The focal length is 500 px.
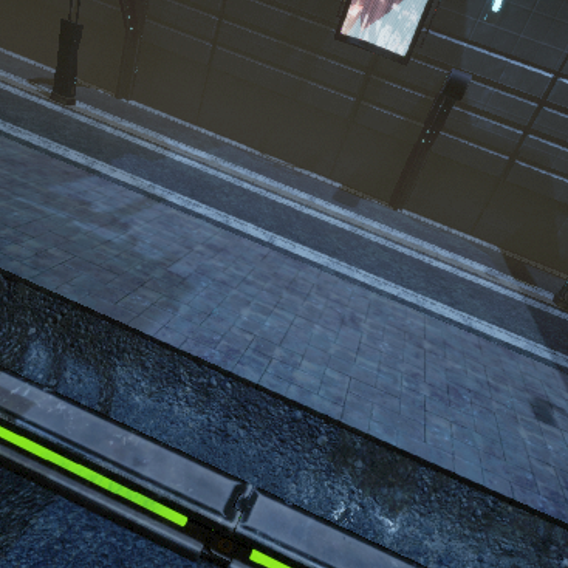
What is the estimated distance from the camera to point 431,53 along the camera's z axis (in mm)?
17937

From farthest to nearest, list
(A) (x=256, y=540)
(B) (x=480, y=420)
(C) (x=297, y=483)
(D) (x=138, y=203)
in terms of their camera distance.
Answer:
(D) (x=138, y=203) → (B) (x=480, y=420) → (C) (x=297, y=483) → (A) (x=256, y=540)

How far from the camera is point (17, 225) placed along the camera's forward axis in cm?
861

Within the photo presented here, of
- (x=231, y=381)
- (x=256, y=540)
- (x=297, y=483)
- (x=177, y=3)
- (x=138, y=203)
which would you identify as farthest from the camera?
(x=177, y=3)

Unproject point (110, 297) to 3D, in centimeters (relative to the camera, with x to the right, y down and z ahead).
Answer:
(-267, 23, 757)

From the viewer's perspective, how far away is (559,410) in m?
9.18

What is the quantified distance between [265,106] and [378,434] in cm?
1627

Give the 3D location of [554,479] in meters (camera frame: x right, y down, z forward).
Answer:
(3.99, 2.89, 7.23)

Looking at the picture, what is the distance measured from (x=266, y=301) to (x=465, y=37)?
45.4ft

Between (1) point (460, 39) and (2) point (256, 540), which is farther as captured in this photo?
(1) point (460, 39)

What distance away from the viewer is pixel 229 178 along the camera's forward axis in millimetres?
15630

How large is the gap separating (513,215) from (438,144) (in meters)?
3.96

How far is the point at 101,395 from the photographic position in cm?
680

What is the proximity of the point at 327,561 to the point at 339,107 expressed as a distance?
17149mm

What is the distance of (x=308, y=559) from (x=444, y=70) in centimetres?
1747

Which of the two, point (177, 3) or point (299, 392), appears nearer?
point (299, 392)

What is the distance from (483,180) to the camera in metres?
19.1

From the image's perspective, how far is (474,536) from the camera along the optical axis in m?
6.45

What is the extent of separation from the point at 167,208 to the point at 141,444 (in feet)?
23.3

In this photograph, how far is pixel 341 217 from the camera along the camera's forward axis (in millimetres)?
15851

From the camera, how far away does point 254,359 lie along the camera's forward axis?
738cm

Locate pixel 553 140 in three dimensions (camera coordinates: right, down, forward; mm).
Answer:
(9505, -5024, 18106)

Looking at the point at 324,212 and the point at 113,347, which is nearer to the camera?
the point at 113,347
